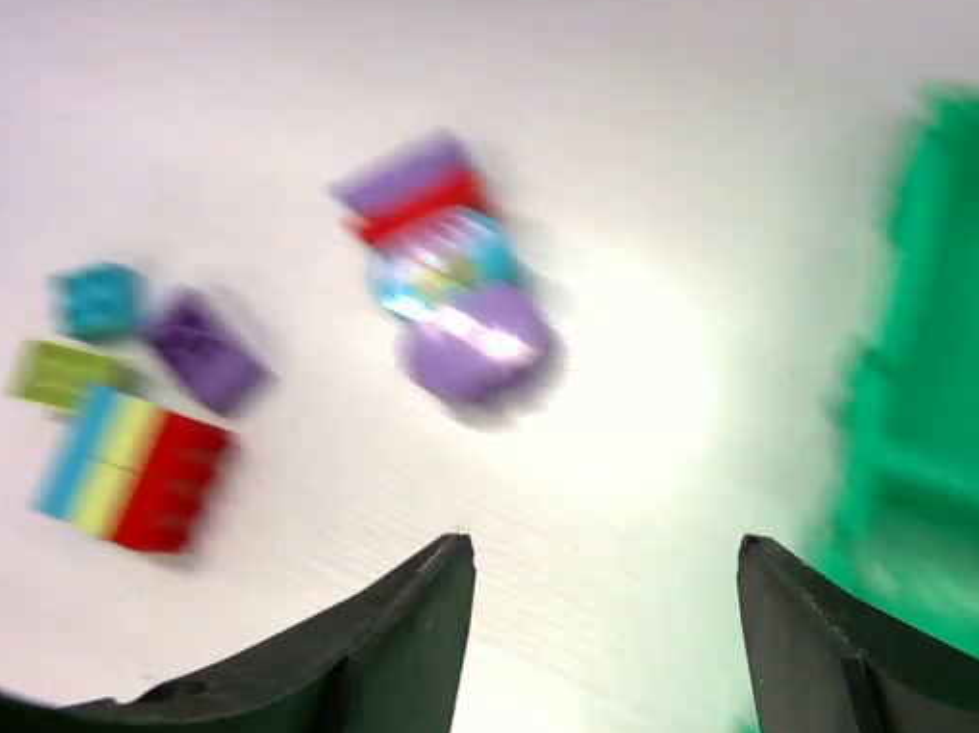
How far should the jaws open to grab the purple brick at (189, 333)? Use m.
~0.031 metres
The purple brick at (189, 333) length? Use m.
~0.054 metres
